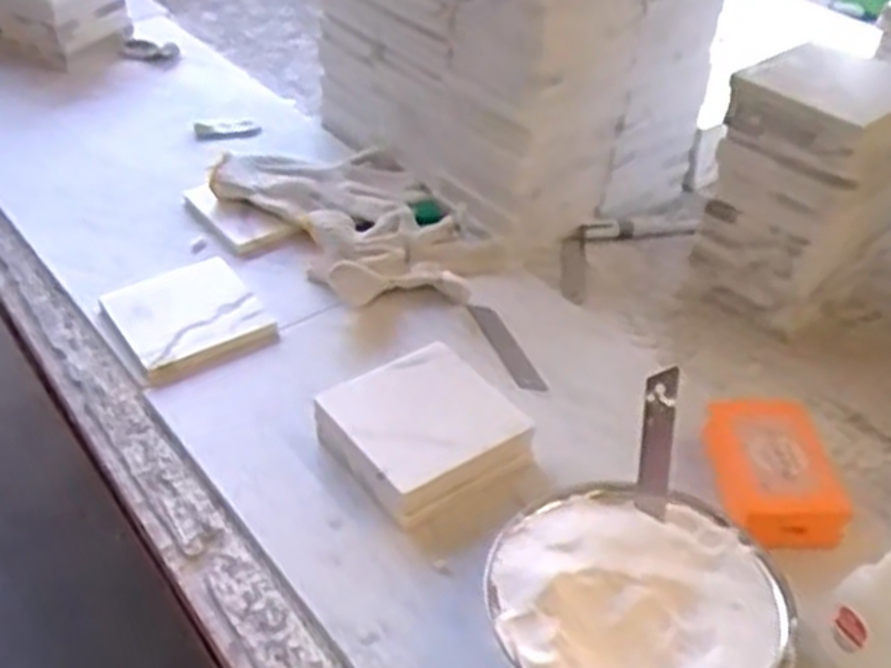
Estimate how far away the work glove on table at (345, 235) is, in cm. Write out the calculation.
Edge pixels: (213, 166), (468, 299)
Physical span ~ 23.7 cm
Span in the image = sqrt((468 - 213)**2 + (299 - 166)**2) = 288 px
Focal length ~ 1020 px
Depth = focal length * physical span / span in the image = 1020 * 23.7 / 288 = 83.9 cm
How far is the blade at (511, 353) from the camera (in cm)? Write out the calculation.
Edge pixels: (477, 304), (537, 392)
Physical span ~ 7.9 cm
Span in the image = sqrt((537 - 477)**2 + (392 - 304)**2) = 107 px
Depth = focal length * physical span / span in the image = 1020 * 7.9 / 107 = 75.3 cm
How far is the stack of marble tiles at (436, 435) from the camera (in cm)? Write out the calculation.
Edge pixels: (348, 470), (497, 388)
Physical span ~ 10.8 cm
Span in the image = sqrt((497 - 348)**2 + (470 - 388)**2) = 170 px
Depth = focal length * physical span / span in the image = 1020 * 10.8 / 170 = 64.8 cm
